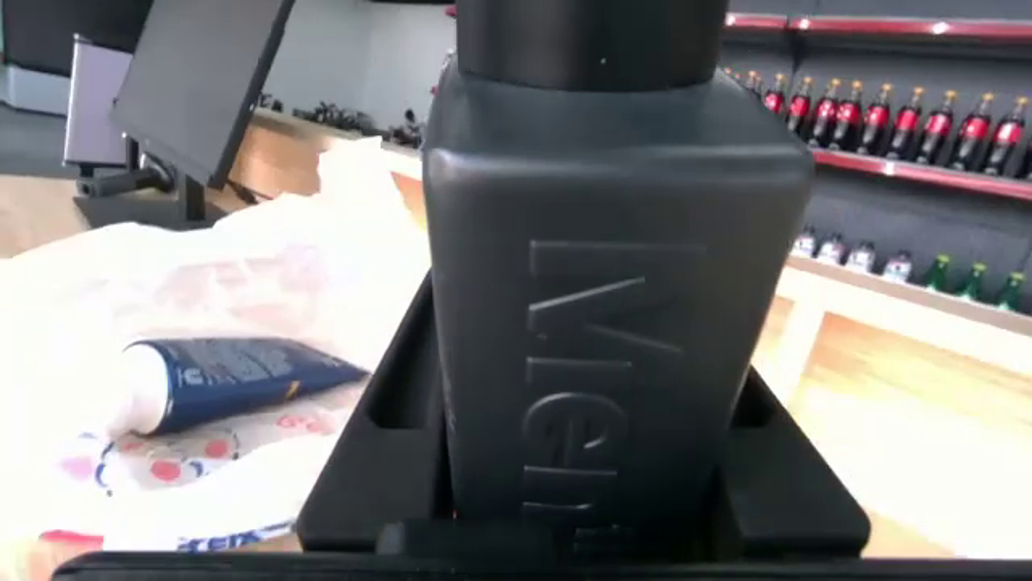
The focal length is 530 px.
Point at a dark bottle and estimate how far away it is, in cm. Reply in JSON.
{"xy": [578, 313], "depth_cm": 5.9}
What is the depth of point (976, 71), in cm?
156.4
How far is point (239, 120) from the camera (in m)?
0.571
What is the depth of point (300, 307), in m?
0.480
